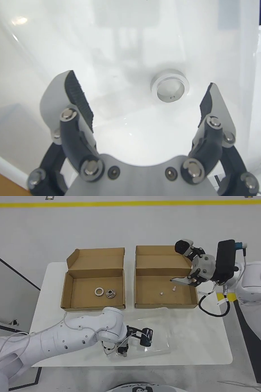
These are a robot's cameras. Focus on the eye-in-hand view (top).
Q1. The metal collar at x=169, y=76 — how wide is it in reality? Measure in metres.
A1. 0.05 metres

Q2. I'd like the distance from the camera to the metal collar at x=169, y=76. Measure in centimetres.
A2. 16 centimetres

